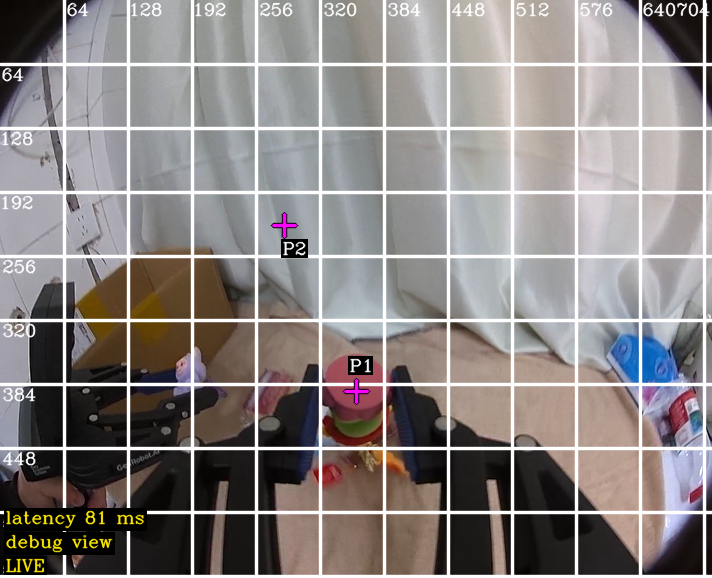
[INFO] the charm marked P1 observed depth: 10.5 centimetres
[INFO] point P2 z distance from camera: 39.2 centimetres
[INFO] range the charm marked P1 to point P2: 34.3 centimetres
